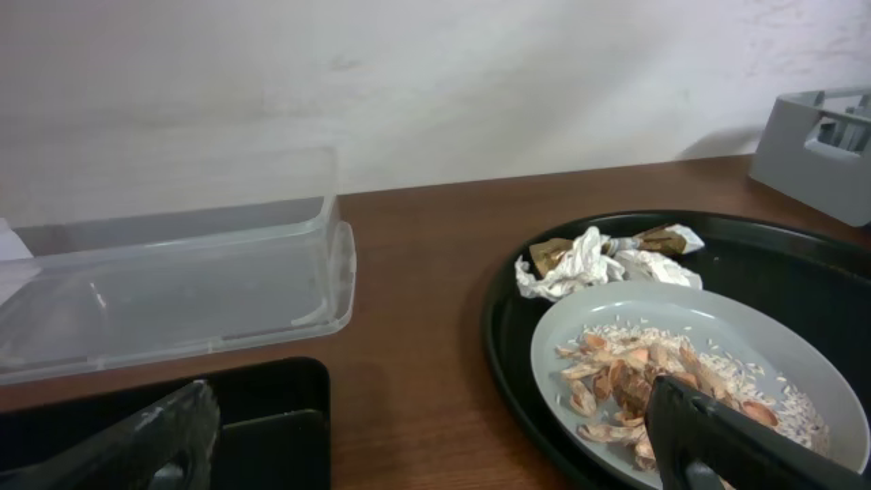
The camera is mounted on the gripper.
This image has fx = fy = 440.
Which way must the camera pan, right or left, for the black tray located at (x=794, y=272) to leave the frame without ever passing the middle?
Answer: left
Does the part of the grey-green plate located at (x=675, y=306) fall inside the right half of the frame?
Answer: yes
